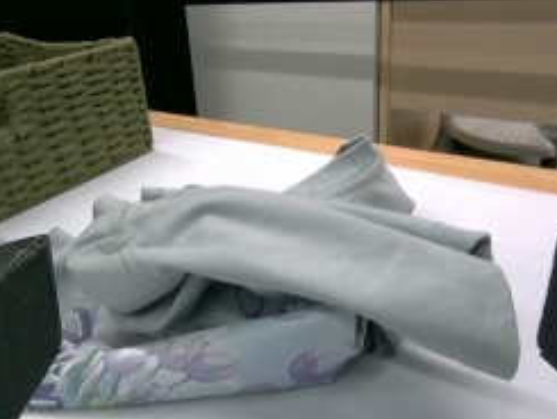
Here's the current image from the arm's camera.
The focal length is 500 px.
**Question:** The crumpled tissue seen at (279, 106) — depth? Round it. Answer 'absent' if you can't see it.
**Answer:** absent

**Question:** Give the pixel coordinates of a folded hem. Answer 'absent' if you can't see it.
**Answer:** (494, 326)

